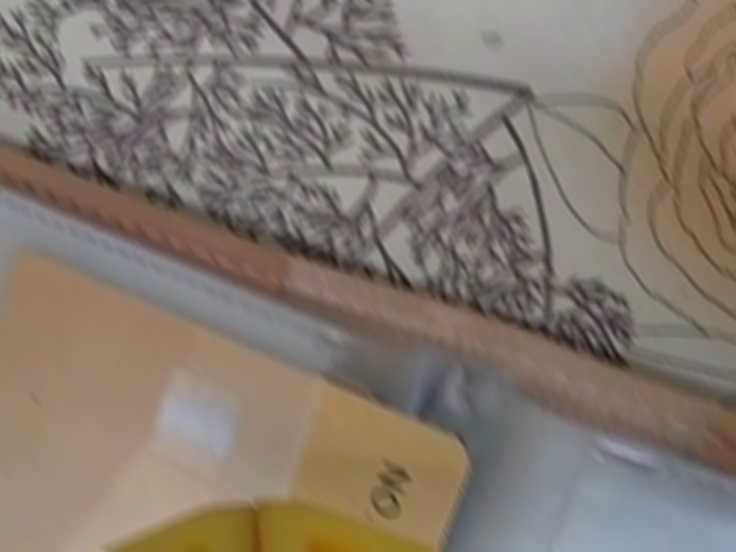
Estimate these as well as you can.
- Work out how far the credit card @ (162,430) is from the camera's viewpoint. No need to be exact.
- Roughly 117 mm.
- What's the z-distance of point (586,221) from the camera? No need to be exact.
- Roughly 104 mm.
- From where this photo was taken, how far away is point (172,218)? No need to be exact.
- Roughly 113 mm.
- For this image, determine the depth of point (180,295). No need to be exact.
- Roughly 113 mm.
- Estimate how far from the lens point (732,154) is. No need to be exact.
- Roughly 100 mm.
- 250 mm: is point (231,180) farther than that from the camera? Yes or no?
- No.
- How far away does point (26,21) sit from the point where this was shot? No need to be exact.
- Roughly 113 mm.
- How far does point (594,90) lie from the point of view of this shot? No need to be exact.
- Roughly 101 mm.
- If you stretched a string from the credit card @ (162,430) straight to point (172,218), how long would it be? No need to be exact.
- Roughly 25 mm.
